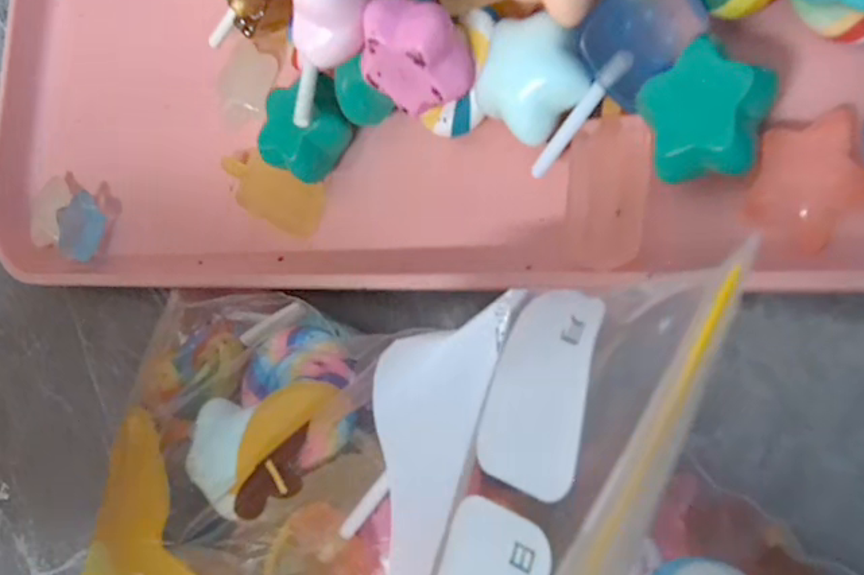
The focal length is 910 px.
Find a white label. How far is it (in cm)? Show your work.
Location: (538, 391)
Edge pixels: (519, 491), (556, 291)
Size in the image = √((556 - 519)² + (491 - 291)²) = 203 px
Actual size ≈ 3.1 cm
Depth = focal length × actual size / size in the image = 910 × 3.1 / 203 = 13.9 cm
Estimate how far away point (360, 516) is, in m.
0.169
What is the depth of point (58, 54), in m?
0.302
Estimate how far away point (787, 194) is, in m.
0.157
